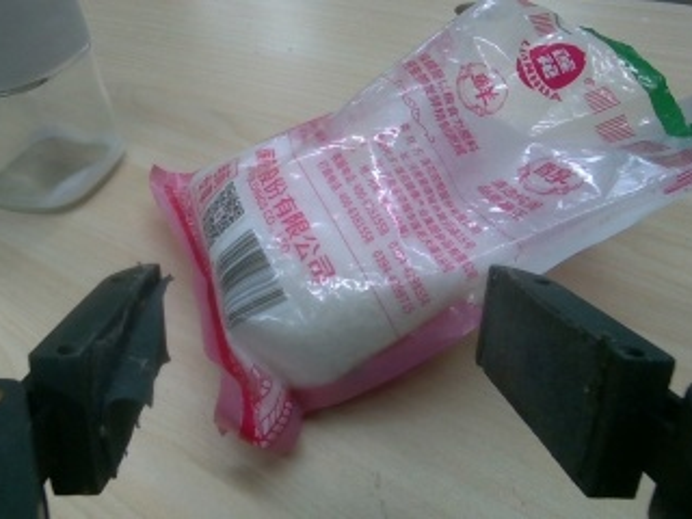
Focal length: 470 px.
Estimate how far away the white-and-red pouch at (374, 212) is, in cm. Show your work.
Physical size ≈ 18.7 cm
Endpoints: (203, 320), (631, 50)
Size in the image = √((631 - 203)² + (320 - 50)²) = 506 px
Distance = focal length · physical size / size in the image = 470 · 18.7 / 506 = 17.4 cm
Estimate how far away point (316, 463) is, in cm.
15.3
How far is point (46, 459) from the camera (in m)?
0.065
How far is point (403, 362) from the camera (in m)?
0.146
